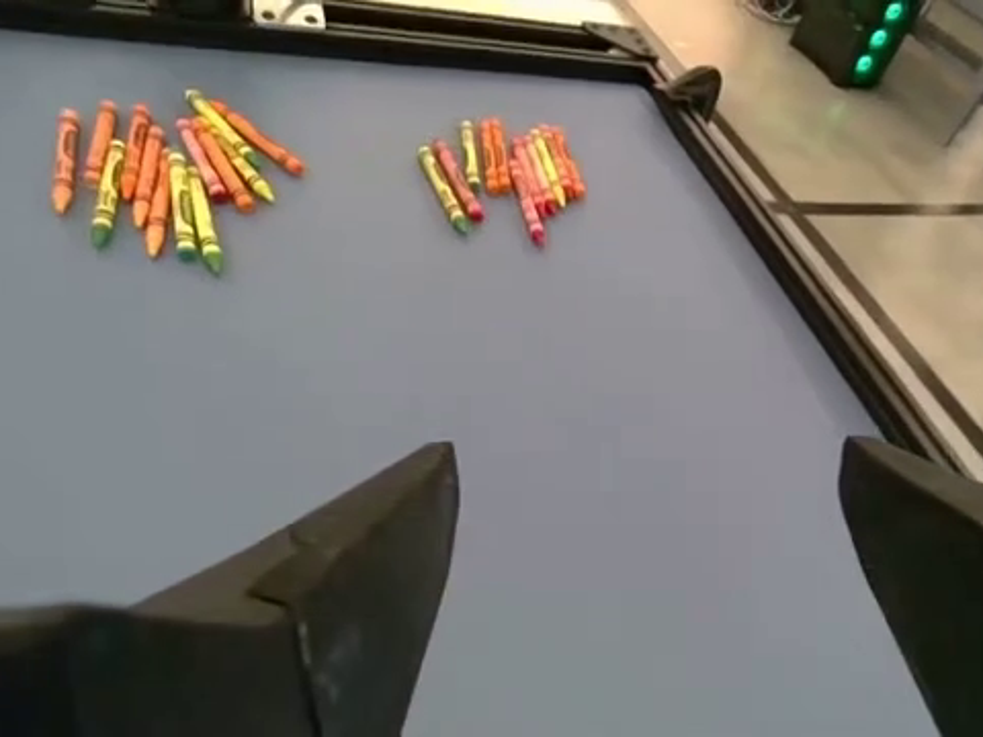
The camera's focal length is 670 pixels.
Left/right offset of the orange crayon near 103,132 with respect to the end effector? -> 0.29 meters left.
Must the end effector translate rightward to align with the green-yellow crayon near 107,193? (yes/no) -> No.
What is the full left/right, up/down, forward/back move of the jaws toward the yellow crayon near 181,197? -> 0.23 meters left / 0.01 meters up / 0.28 meters forward.
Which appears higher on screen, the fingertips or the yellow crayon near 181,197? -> The yellow crayon near 181,197.
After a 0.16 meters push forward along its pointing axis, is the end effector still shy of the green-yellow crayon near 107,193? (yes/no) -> Yes.
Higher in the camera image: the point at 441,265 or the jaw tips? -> The point at 441,265.
